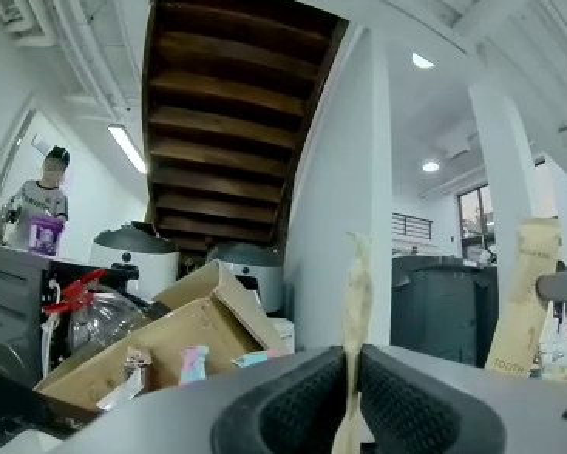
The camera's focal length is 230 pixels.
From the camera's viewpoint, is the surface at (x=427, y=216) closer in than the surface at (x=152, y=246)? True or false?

False.

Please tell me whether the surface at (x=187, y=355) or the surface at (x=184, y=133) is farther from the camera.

The surface at (x=184, y=133).

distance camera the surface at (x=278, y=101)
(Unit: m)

1.65 meters.

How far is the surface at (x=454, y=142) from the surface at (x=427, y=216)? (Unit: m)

2.09 meters.

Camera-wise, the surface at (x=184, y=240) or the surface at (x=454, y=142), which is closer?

The surface at (x=184, y=240).

